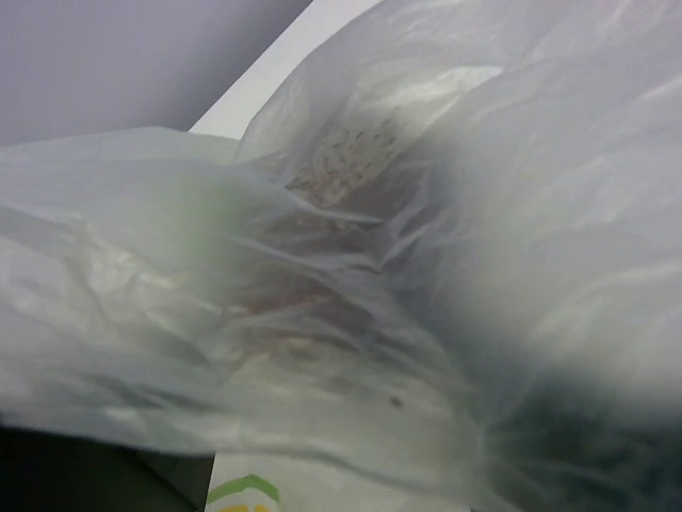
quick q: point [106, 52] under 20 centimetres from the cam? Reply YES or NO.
NO
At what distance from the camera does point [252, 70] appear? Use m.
0.494 metres
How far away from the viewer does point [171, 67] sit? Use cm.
49.5 centimetres
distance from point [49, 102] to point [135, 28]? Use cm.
12.1 centimetres
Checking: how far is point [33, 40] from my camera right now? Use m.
0.400 metres
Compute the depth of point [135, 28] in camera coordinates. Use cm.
45.2 centimetres
